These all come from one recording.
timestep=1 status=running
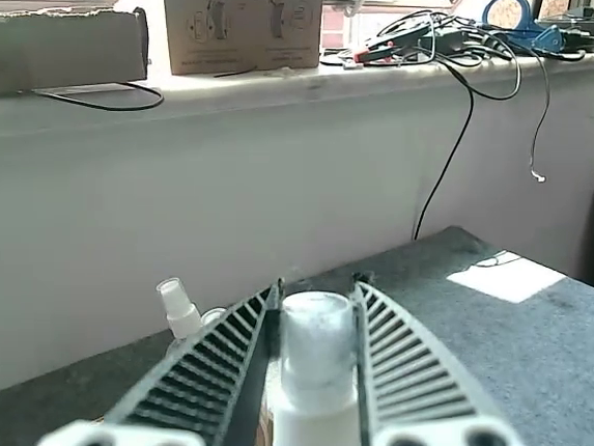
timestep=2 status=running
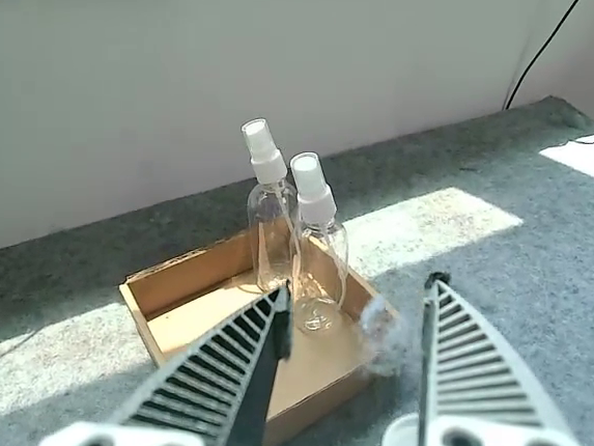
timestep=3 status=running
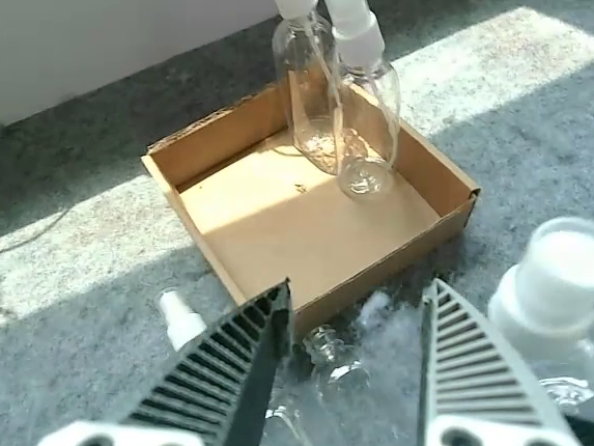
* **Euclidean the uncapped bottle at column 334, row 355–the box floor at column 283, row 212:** 0.114m
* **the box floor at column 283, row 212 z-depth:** 0.324m
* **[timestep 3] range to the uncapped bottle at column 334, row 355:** 0.245m
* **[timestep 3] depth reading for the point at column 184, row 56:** 0.428m
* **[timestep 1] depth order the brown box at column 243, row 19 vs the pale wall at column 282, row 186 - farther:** the pale wall
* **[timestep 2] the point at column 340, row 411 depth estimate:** 0.311m
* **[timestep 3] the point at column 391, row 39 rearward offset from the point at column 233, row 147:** 0.061m
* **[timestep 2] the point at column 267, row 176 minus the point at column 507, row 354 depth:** 0.233m
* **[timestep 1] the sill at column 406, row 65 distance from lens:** 0.581m
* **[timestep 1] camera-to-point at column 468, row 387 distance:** 0.089m
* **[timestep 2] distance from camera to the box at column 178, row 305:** 0.381m
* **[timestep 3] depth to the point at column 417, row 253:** 0.281m
